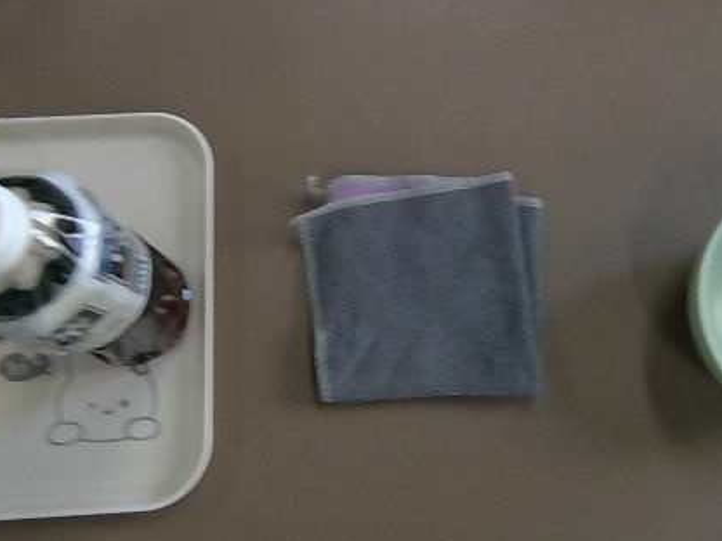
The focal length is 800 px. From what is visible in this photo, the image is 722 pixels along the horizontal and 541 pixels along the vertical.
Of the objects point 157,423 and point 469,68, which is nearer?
point 157,423

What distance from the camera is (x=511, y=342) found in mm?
447

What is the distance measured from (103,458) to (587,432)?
0.873 feet

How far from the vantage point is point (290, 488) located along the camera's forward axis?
17.37 inches

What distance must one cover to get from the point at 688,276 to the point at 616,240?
0.05 meters

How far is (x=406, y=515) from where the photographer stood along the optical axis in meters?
0.44

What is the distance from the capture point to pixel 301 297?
0.46 m

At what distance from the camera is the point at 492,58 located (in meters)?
0.49

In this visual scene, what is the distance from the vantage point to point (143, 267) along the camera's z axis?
35.8 centimetres

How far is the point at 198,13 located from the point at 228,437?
25.4cm

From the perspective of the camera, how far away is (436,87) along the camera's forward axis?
1.583 ft

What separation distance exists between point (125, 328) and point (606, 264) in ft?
0.89

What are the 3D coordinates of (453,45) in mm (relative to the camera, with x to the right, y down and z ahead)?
(57, -138, 487)

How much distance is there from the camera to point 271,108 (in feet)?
1.57

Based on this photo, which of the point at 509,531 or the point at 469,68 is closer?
the point at 509,531

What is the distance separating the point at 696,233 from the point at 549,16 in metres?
0.16

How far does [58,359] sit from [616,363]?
0.31 metres

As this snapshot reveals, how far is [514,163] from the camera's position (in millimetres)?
476

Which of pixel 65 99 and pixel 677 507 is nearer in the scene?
pixel 677 507

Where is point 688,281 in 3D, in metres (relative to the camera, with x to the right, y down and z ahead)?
(0.191, 0.007, 0.466)

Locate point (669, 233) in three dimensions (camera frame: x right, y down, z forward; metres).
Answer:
(0.182, -0.022, 0.470)
